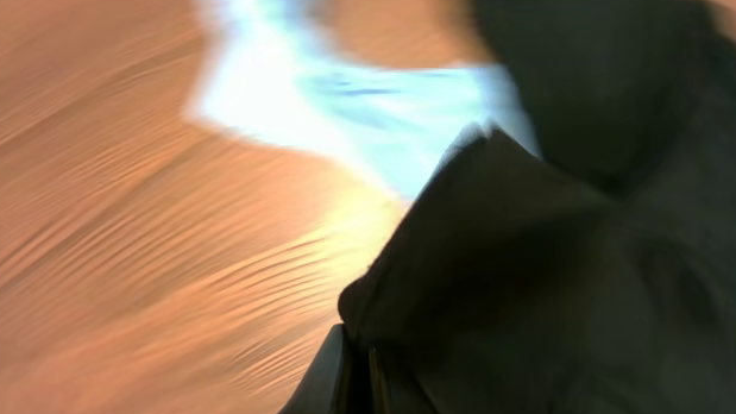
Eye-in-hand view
In this picture, how far from the camera is the point at x=689, y=220? A rough figure will do. Don't use digits.

thirty centimetres

In this picture, how far from the camera is the point at x=239, y=70? A rough figure will do. Don't use digits.

thirty-five centimetres

Give me the range from the camera to the point at x=165, y=275. A rough figure will do. Don't use digits.

thirty-six centimetres

Work out which of the point at x=71, y=268 and the point at x=680, y=171 is closer to the camera.

the point at x=680, y=171

